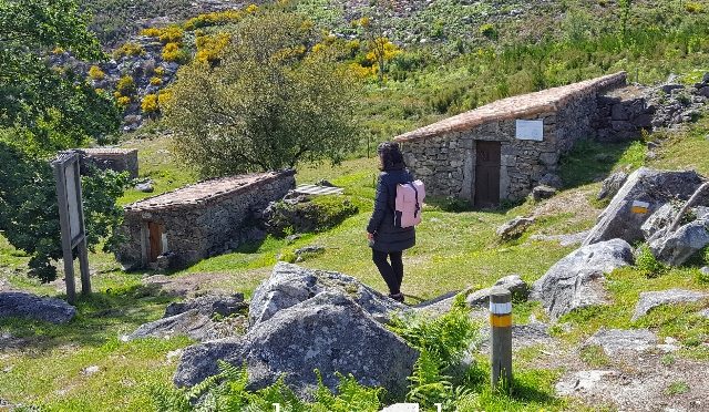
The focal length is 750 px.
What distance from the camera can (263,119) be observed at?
26.3 metres

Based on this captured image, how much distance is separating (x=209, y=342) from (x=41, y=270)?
35.3 feet

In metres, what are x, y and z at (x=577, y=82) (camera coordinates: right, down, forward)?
(8.05, -4.45, 26.86)

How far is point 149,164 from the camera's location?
129ft

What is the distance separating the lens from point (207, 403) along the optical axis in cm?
552

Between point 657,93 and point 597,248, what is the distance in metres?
13.8

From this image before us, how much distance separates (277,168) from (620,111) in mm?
11899

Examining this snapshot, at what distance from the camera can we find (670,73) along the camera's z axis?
84.3 feet

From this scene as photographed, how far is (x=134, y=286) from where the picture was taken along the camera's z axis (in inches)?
666

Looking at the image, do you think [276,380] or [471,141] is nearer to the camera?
[276,380]

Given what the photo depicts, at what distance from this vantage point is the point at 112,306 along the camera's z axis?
14414 millimetres

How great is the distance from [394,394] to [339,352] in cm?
56

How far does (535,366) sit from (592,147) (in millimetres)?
15795

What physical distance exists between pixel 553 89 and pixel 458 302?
17127 millimetres

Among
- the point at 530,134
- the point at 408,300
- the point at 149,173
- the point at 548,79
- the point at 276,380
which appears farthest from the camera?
the point at 149,173

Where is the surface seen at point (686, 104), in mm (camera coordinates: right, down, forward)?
(9440, -2884, 21203)

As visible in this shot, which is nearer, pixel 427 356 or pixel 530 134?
pixel 427 356

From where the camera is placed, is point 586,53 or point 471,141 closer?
point 471,141

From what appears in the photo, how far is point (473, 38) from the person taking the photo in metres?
52.8

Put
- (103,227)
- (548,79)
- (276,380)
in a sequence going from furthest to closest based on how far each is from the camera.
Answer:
(548,79) → (103,227) → (276,380)

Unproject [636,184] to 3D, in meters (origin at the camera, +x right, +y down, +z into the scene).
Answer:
(4.48, -0.34, 11.85)

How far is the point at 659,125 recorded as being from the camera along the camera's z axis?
21.1 metres

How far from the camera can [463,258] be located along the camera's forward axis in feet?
47.0
